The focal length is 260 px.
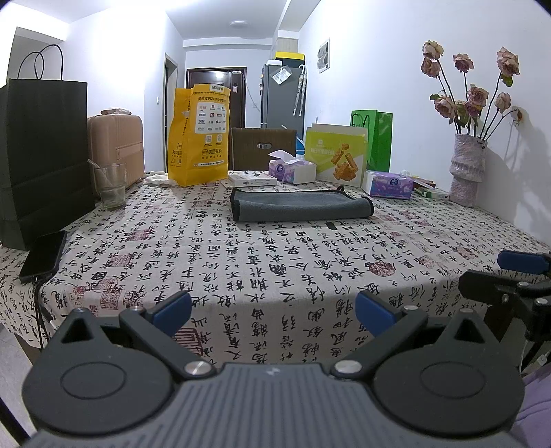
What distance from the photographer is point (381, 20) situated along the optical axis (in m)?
1.148

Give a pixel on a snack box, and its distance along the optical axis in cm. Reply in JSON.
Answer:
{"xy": [336, 159], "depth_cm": 82.3}

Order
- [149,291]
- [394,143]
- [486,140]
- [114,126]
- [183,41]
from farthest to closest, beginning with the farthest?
[183,41]
[394,143]
[486,140]
[114,126]
[149,291]

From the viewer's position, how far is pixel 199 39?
3735 mm

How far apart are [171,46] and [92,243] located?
4.270m

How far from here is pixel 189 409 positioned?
43 millimetres

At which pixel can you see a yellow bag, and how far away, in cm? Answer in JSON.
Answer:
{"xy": [198, 134], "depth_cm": 69.6}

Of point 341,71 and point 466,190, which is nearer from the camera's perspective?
point 466,190

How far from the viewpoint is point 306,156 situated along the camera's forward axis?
88.2cm

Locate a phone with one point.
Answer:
(43, 255)

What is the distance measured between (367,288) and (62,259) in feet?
1.499

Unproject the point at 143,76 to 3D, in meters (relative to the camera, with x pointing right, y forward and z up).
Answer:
(-1.522, 2.321, 1.790)

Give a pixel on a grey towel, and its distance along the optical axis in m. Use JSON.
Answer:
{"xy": [301, 207], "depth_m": 0.498}

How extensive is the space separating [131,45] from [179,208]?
122.40 inches

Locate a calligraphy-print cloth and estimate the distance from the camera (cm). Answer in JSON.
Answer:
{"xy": [276, 269], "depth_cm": 33.9}

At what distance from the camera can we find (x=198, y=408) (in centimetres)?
4.3

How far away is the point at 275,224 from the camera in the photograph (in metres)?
0.486

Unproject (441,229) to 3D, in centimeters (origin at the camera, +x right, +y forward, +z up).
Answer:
(37.7, 49.4, 0.1)

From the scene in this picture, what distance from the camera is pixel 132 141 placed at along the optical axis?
69.7cm

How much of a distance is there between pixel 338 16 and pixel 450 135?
6.078 feet

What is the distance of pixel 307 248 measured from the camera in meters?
0.398

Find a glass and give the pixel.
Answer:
[110,186]
